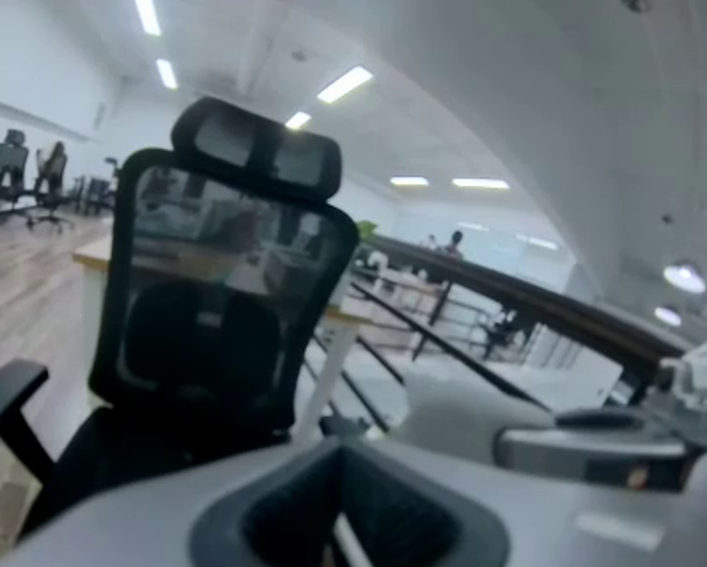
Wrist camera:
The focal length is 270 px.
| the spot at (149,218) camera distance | 43.3 cm |
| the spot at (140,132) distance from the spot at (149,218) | 614.5 cm |
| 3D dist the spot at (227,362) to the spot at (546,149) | 258.9 cm |
